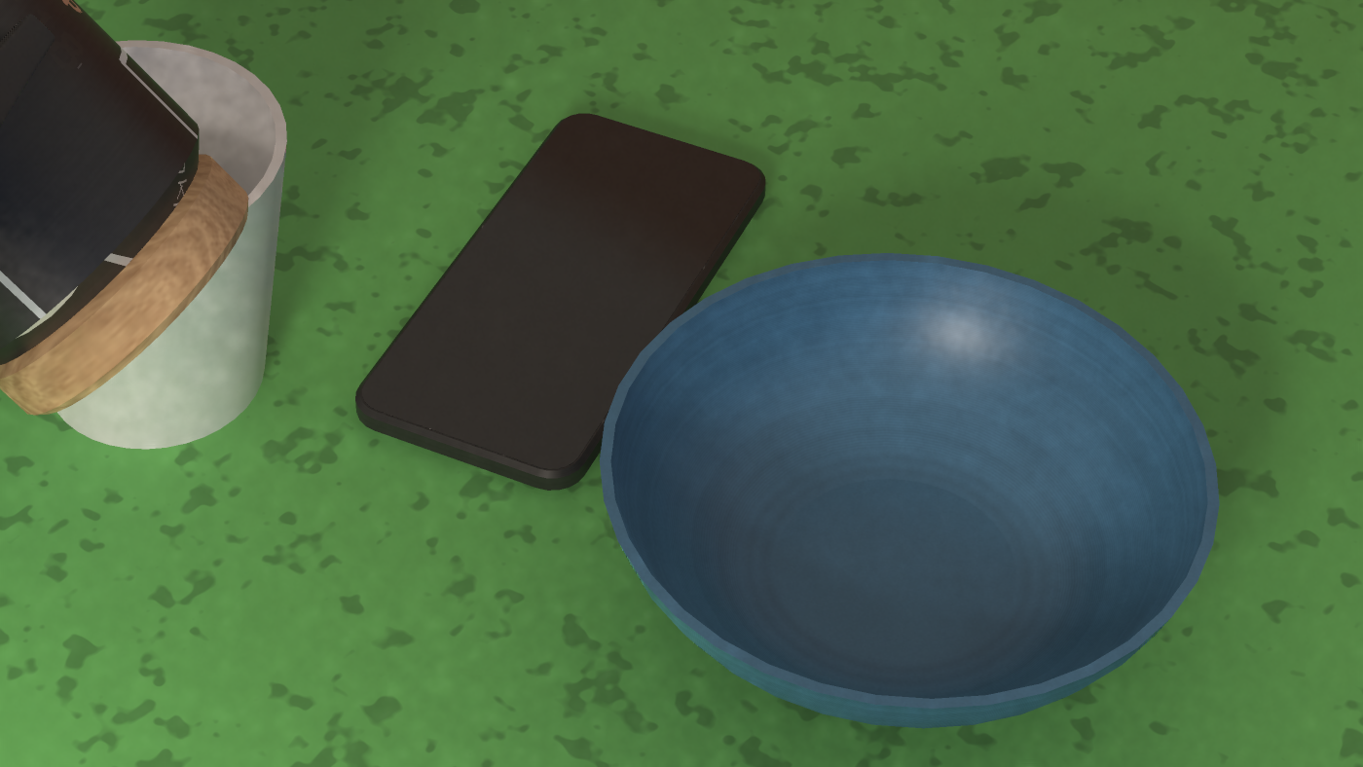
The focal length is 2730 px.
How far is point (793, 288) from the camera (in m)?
0.772
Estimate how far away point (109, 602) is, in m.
0.739
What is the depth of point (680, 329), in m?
0.754
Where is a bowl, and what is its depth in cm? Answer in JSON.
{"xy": [908, 488], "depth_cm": 77.0}
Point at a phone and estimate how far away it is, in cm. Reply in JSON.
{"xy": [560, 300], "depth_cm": 81.4}
